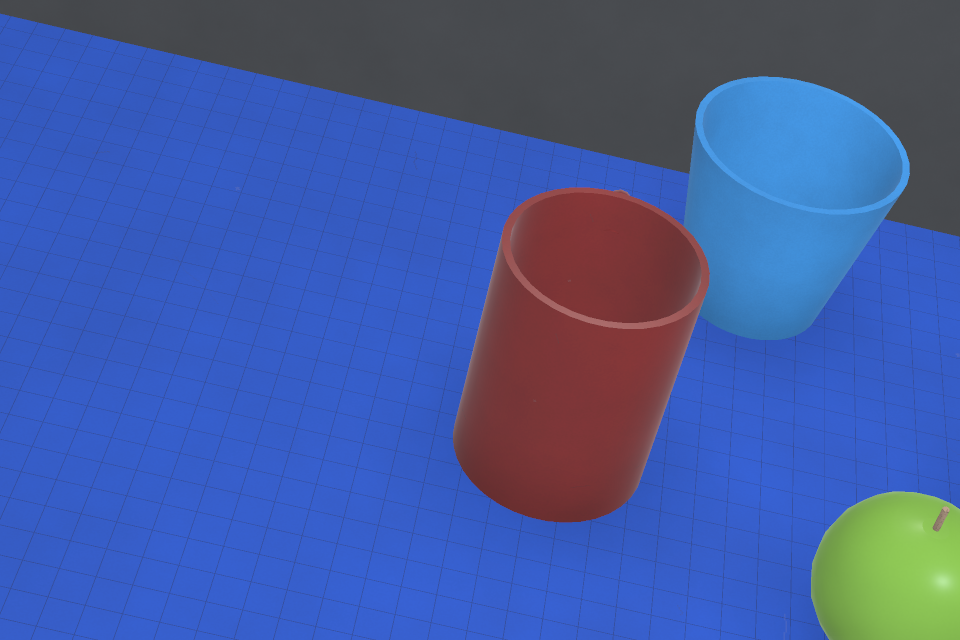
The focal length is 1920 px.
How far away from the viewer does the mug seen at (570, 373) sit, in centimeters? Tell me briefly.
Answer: Roughly 66.6 centimetres from the viewpoint.
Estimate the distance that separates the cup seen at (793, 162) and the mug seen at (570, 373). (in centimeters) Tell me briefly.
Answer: About 21.5 centimetres.
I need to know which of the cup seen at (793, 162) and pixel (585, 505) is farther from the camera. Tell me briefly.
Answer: Farther: the cup seen at (793, 162)
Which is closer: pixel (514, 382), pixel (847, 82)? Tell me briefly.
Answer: Pixel (514, 382) is closer to the camera.
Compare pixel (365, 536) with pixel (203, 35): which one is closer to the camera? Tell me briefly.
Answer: I'd say pixel (365, 536).
